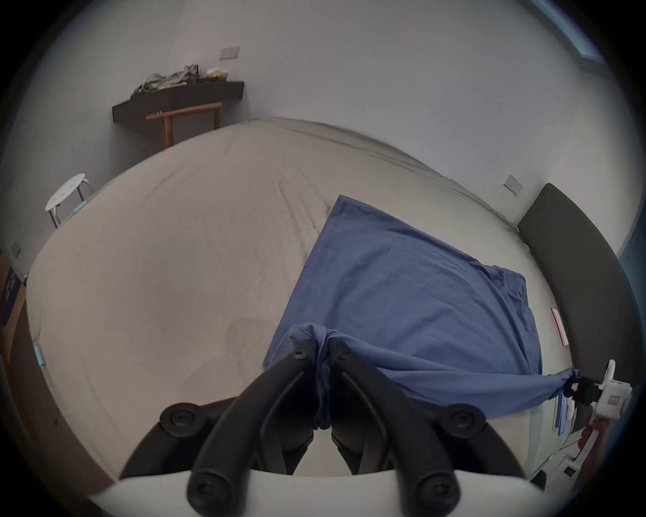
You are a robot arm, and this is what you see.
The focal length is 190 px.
The actual distance between the surface at [346, 295] and the surface at [237, 189] is close to 31.2 cm.
From where the picture was taken, the surface at [228, 350] is about 17.4 cm away.
In this image, the depth of the surface at [346, 295] is roughly 25.8 cm.
Relative to the camera, the surface at [377, 298] sits at a depth of 26.9 cm.
The z-distance from the camera to the surface at [163, 269] is 20.7 cm.
The camera's distance to the surface at [237, 189] comes out to 36.4 cm.
The camera is separated from the surface at [402, 183] by 62.8 cm.
The camera is separated from the surface at [363, 331] by 22.8 cm.
